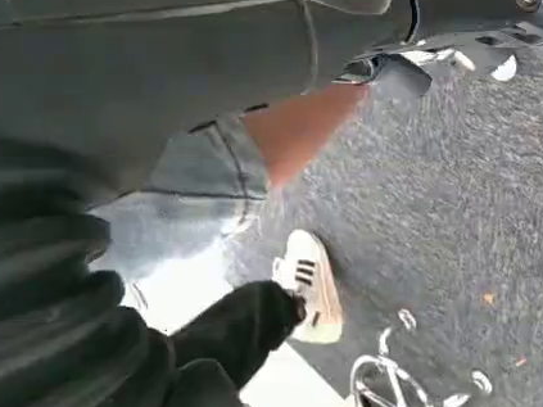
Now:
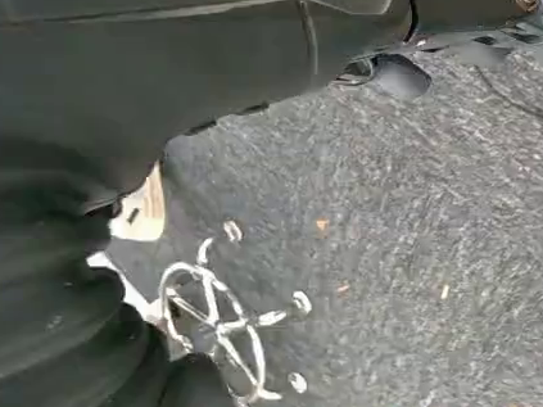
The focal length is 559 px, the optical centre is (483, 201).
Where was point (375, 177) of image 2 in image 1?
[534, 240]
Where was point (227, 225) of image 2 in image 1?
[402, 313]
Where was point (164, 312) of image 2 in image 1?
[358, 406]
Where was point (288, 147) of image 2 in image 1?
[445, 226]
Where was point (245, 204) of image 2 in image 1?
[415, 290]
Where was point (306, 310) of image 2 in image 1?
[487, 390]
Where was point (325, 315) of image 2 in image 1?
[507, 393]
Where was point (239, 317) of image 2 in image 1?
[424, 404]
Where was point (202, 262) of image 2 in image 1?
[384, 352]
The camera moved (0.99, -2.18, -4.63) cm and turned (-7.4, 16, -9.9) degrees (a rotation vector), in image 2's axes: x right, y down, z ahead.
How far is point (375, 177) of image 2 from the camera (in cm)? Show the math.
Same point in image 1: (534, 240)
Lens distortion: small
Corrected for the turn = (534, 240) rotated by (7.4, -16, 9.9) degrees = (376, 162)
Shift in y = 162 - 177 = -15 px
Pixels from centre = 162 - 201 = -39 px
Depth = (focal length × move down - pixels from centre × move ahead) / shift = (559 × (-2.18) - (-39) × (-4.63)) / (-15) = (-1218.62 - 180.57) / (-15) = -1399.19 / (-15) = 93.3 cm
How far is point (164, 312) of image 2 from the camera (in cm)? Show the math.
Same point in image 1: (358, 406)
Lens distortion: small
Corrected for the turn = (358, 406) rotated by (7.4, -16, 9.9) degrees = (156, 306)
Shift in x = 156 - 164 = -8 px, too small to triangulate
Depth ≈ 135.9 cm
